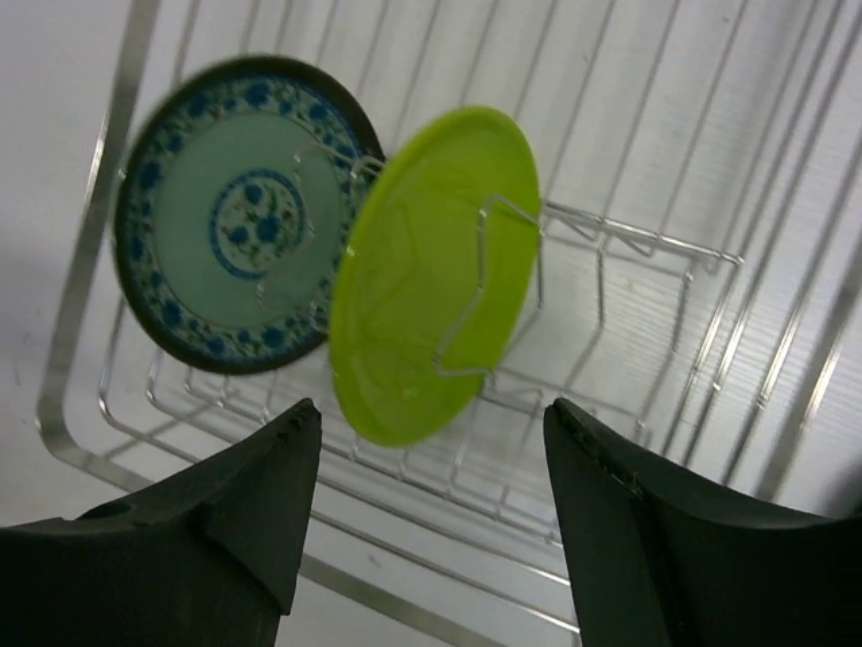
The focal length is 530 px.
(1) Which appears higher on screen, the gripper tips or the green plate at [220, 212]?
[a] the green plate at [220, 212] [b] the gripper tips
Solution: a
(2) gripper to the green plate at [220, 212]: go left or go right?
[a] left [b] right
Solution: a
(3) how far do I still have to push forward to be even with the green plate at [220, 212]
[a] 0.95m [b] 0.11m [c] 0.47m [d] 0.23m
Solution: b
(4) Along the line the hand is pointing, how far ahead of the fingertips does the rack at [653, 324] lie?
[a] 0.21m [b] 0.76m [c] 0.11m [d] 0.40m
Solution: c
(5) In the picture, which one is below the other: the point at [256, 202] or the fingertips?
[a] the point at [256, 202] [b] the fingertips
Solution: b
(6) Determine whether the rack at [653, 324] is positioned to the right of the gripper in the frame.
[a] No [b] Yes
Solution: b
